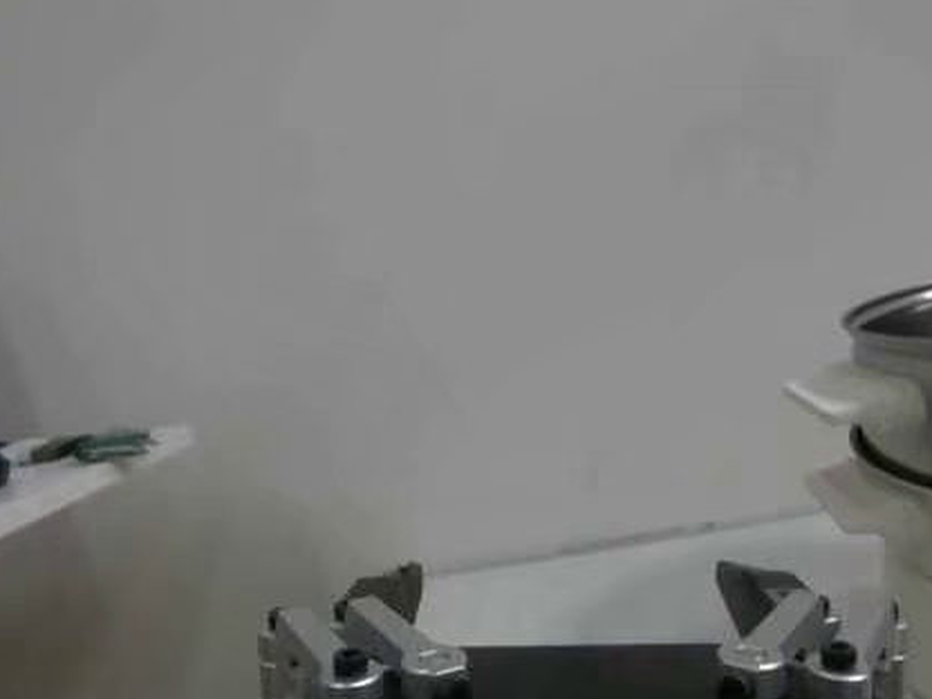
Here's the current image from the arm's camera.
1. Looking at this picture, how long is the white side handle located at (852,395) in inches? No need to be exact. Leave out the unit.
3
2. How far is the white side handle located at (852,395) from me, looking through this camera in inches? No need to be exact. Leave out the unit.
14
